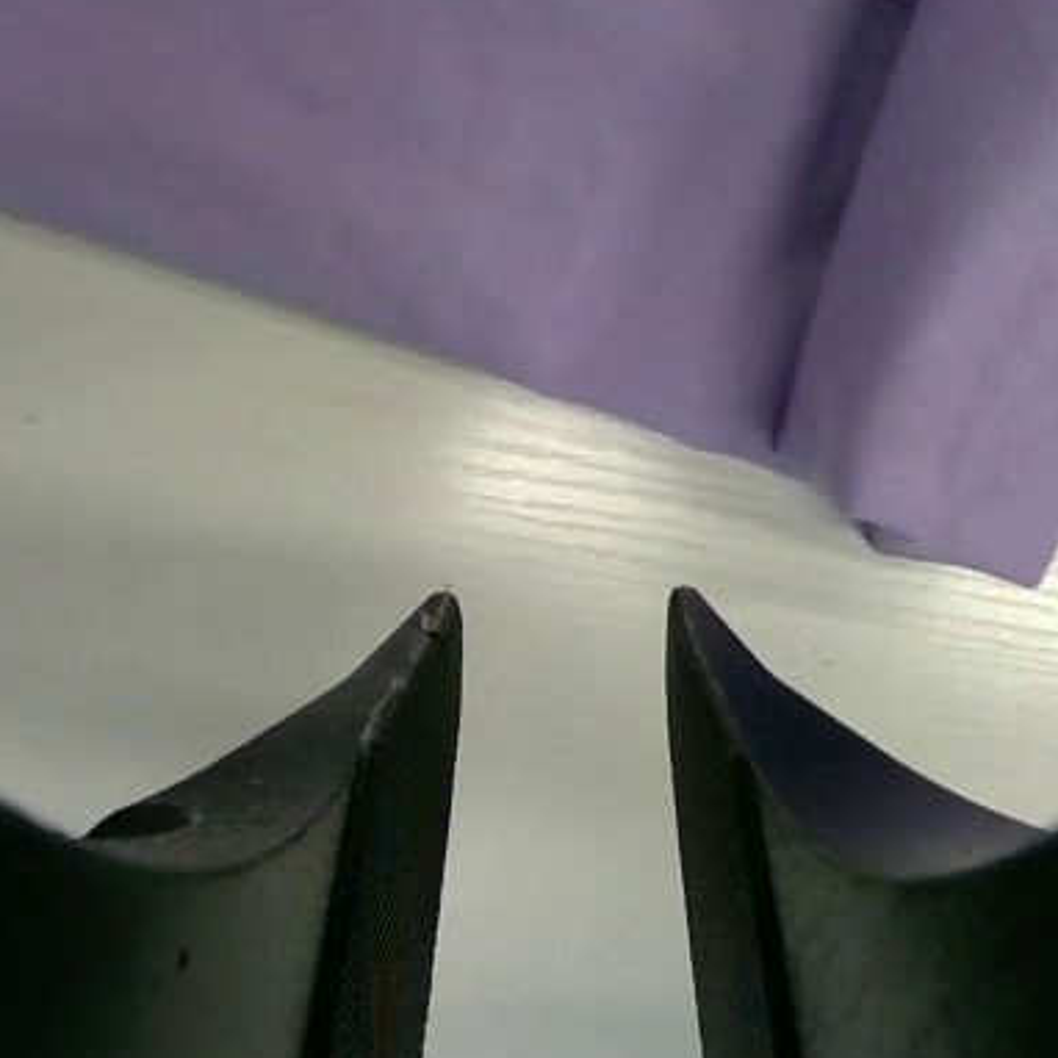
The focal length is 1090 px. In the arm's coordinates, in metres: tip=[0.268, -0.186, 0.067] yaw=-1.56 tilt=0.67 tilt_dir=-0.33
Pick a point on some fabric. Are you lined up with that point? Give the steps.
Fabric: pixel (801, 142)
Where the gripper would land if lowered straight down: (474, 496)
Gap right in the image ≈ 0.064 m
Gap up in the image ≈ 0.065 m
Image right, in the arm's axes = (cos(yaw), sin(yaw)) = (cos(-1.56), sin(-1.56)) = (0.011, -1.000)
Image up, in the arm's axes = (-sin(yaw), cos(yaw)) = (1.000, 0.011)
Move = gap right × image right + gap up × image up = 0.064 × (0.011, -1.000) + 0.065 × (1.000, 0.011) = (0.066, -0.063) m
Target = tip + move = (0.268, -0.186) + (0.066, -0.063) = (0.334, -0.249) m
Length of the move = √(0.066² + (-0.063)²) = 0.091 m
Lined up (within 0.02 m)? 0.091 ≥ 0.02, so no
